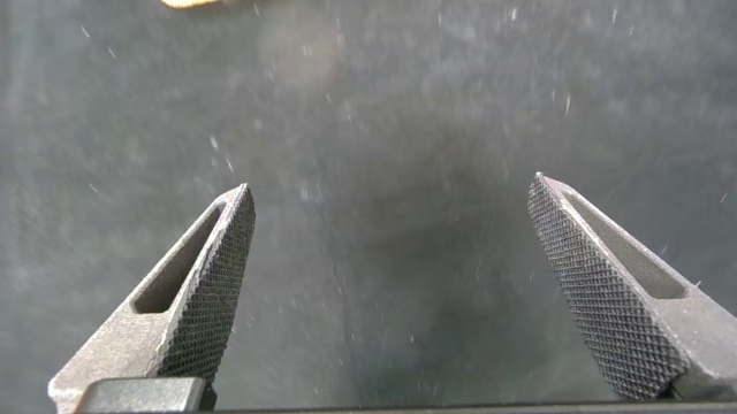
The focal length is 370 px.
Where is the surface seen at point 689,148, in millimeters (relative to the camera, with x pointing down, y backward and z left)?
(-50, -322, -287)

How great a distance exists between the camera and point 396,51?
36.1cm

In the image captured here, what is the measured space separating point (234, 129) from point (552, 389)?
32.3cm

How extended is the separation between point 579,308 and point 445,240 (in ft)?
0.653

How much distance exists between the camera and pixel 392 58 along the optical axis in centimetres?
35.8

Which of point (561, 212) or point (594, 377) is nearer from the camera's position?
point (561, 212)

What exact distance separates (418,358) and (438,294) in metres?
0.048

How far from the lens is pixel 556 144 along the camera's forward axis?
1.066ft

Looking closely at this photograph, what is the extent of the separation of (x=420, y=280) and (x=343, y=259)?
6.1 centimetres

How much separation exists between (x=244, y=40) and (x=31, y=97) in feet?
0.667

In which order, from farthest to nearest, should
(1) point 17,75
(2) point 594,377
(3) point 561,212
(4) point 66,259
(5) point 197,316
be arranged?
(1) point 17,75, (4) point 66,259, (2) point 594,377, (3) point 561,212, (5) point 197,316

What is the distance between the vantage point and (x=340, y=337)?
271 millimetres

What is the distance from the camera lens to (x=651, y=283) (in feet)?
0.263

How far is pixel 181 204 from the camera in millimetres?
306

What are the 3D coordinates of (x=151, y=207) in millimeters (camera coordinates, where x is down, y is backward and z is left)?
(2, -305, 173)

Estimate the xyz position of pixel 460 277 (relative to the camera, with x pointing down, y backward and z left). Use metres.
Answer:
(0.055, -0.285, -0.076)

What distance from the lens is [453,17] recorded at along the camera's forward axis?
375mm

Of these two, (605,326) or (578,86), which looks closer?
(605,326)

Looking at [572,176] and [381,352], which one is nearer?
[381,352]

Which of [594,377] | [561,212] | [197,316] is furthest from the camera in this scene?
[594,377]

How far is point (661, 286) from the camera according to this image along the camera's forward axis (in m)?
0.079

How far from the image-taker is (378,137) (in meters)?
0.327

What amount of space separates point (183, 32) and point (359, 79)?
0.612 ft
